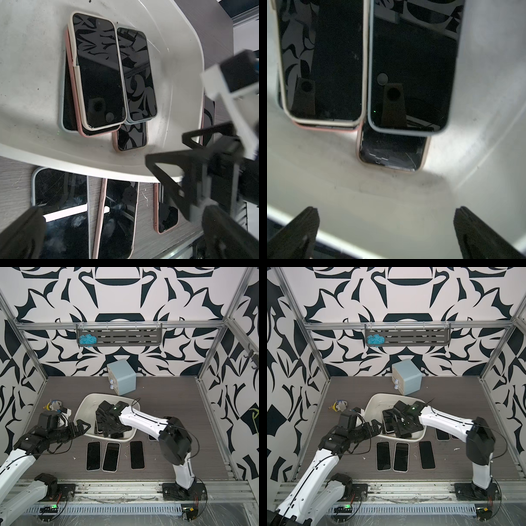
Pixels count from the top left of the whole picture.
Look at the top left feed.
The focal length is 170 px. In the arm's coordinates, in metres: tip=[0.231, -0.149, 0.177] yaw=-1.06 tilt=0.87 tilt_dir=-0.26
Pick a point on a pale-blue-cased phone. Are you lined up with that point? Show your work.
Pale-blue-cased phone: pixel (137, 76)
Where the gripper would land if lowered straight down: (40, 175)
Error right in the picture ≈ 0.137 m
Error up in the picture ≈ 0.142 m
Picture right, in the arm's axes = (cos(yaw), sin(yaw)) = (cos(-1.06), sin(-1.06)) = (0.489, -0.872)
Picture up, in the arm's axes = (-sin(yaw), cos(yaw)) = (0.872, 0.489)
Move = error right × picture right + error up × picture up = 0.137 × (0.489, -0.872) + 0.142 × (0.872, 0.489) = (0.191, -0.050) m
New position = tip + move = (0.231, -0.149) + (0.191, -0.050) = (0.422, -0.199) m
Length of the move = √(0.191² + (-0.050)²) = 0.197 m
Lined up (within 0.02 m)? 0.197 ≥ 0.02, so no
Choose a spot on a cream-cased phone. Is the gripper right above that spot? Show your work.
Cream-cased phone: pixel (96, 70)
Where the gripper would land if lowered straight down: (40, 175)
Error right in the picture ≈ 0.058 m
Error up in the picture ≈ 0.132 m
Picture right, in the arm's axes = (cos(yaw), sin(yaw)) = (cos(-1.06), sin(-1.06)) = (0.489, -0.872)
Picture up, in the arm's axes = (-sin(yaw), cos(yaw)) = (0.872, 0.489)
Move = error right × picture right + error up × picture up = 0.058 × (0.489, -0.872) + 0.132 × (0.872, 0.489) = (0.143, 0.014) m
New position = tip + move = (0.231, -0.149) + (0.143, 0.014) = (0.374, -0.135) m
Length of the move = √(0.143² + 0.014²) = 0.144 m
Lined up (within 0.02 m)? 0.144 ≥ 0.02, so no
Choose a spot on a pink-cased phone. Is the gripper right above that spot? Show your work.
Pink-cased phone: pixel (132, 136)
Where the gripper would land if lowered straight down: (40, 175)
Error right in the picture ≈ 0.147 m
Error up in the picture ≈ 0.047 m
Picture right, in the arm's axes = (cos(yaw), sin(yaw)) = (cos(-1.06), sin(-1.06)) = (0.489, -0.872)
Picture up, in the arm's axes = (-sin(yaw), cos(yaw)) = (0.872, 0.489)
Move = error right × picture right + error up × picture up = 0.147 × (0.489, -0.872) + 0.047 × (0.872, 0.489) = (0.113, -0.105) m
New position = tip + move = (0.231, -0.149) + (0.113, -0.105) = (0.344, -0.254) m
Length of the move = √(0.113² + (-0.105)²) = 0.154 m
Lined up (within 0.02 m)? 0.154 ≥ 0.02, so no
